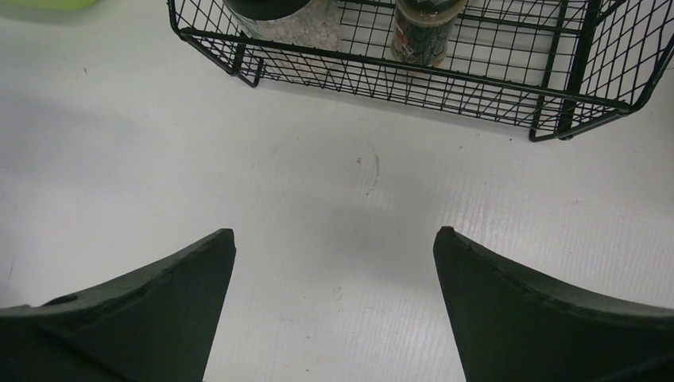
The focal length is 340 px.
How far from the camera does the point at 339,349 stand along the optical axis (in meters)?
0.30

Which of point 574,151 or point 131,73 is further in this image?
point 131,73

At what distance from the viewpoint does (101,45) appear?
1.182 feet

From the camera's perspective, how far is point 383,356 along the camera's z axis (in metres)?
0.29

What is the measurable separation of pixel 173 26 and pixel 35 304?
0.35 m

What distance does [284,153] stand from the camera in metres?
0.32

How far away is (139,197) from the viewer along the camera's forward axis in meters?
0.34

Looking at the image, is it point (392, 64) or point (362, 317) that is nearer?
point (392, 64)

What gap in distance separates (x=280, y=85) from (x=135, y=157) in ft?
0.55

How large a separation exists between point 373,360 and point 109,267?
27.8cm

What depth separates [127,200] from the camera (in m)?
0.35

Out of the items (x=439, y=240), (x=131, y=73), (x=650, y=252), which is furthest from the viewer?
(x=131, y=73)

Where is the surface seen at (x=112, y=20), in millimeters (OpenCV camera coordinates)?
(-238, -183, 358)

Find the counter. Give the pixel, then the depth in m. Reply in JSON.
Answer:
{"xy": [318, 200], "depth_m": 0.307}

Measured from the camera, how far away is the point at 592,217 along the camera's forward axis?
265 mm

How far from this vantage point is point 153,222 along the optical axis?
0.34 m

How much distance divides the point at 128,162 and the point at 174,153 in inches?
2.12

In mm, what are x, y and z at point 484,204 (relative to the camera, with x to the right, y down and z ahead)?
(120, 9, 281)

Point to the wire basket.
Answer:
(414,69)
